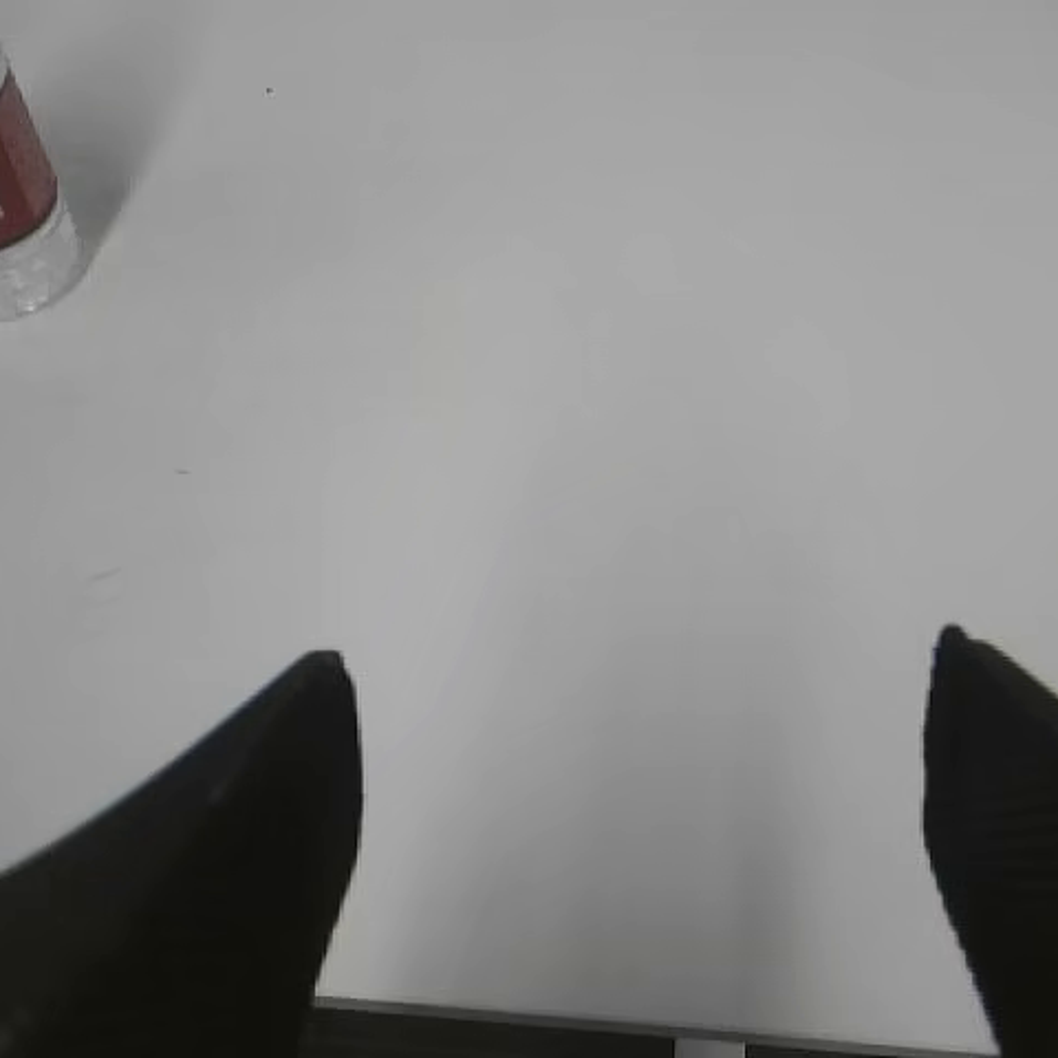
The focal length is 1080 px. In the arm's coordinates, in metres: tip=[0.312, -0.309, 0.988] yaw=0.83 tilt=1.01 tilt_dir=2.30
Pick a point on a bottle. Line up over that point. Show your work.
Bottle: pixel (12, 236)
Spot straight below the gripper: (505, 1005)
Offset right in the picture ≈ -0.194 m
Offset up in the picture ≈ 0.252 m
Picture right, in the arm's axes = (cos(yaw), sin(yaw)) = (cos(0.83), sin(0.83)) = (0.675, 0.738)
Picture up, in the arm's axes = (-sin(yaw), cos(yaw)) = (-0.738, 0.675)
Move = offset right * picture right + offset up * picture up = -0.194 * (0.675, 0.738) + 0.252 * (-0.738, 0.675) = (-0.317, 0.027) m
Target = tip + move = (0.312, -0.309) + (-0.317, 0.027) = (-0.005, -0.282) m
Distance to move = sqrt((-0.317)^2 + 0.027^2) = 0.318 m
Lined up already (within 0.02 m)? 0.318 >= 0.02, so no
